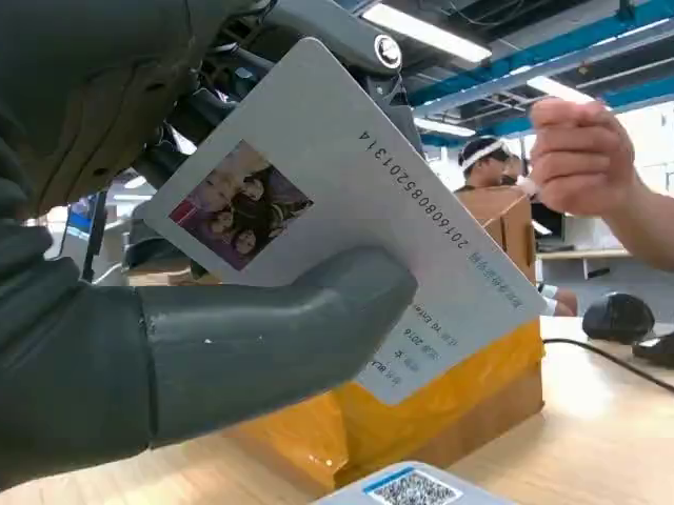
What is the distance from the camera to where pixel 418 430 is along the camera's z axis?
0.240 m

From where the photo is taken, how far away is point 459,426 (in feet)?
0.843

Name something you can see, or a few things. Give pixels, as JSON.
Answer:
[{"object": "white card", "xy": [339, 209]}]

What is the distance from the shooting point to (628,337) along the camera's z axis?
43.4cm

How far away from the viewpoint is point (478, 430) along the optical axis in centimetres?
26.6

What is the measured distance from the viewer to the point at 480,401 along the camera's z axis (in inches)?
10.51
